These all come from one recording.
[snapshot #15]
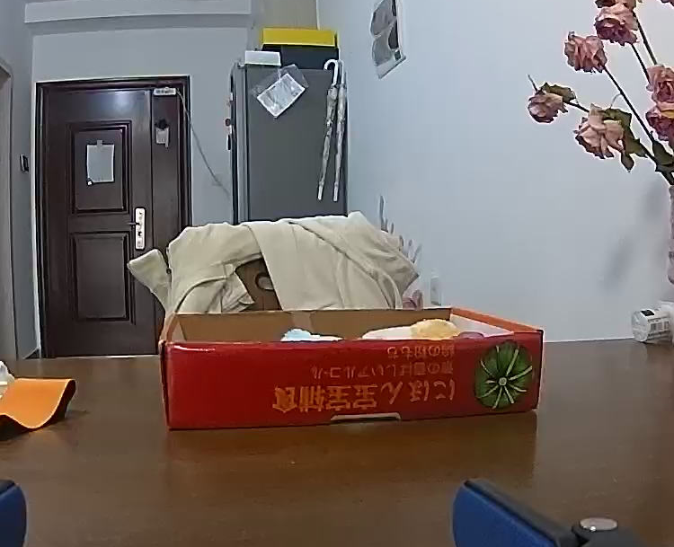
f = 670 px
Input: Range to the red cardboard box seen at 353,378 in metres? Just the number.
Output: 0.54
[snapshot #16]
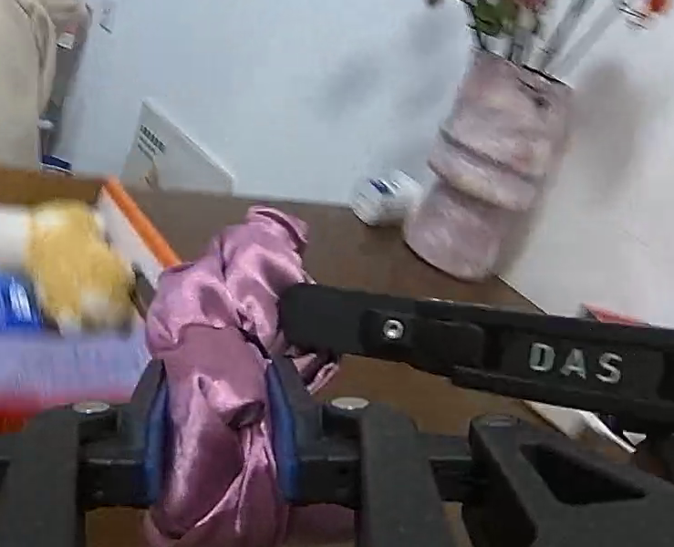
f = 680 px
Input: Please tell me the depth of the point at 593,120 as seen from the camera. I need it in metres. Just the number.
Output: 0.72
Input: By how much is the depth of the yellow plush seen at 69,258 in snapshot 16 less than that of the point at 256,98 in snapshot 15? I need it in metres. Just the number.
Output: 2.92
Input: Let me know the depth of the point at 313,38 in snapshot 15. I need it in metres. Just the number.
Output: 3.45
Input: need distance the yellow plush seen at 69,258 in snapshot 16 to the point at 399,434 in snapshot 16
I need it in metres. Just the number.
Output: 0.33
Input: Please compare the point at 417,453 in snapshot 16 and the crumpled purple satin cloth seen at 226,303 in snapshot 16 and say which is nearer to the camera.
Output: point at 417,453 in snapshot 16
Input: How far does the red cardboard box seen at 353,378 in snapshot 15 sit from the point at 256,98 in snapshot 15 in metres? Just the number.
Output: 2.95
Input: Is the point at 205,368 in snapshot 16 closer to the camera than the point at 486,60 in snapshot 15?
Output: yes
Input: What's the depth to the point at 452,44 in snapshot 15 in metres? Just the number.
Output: 2.00
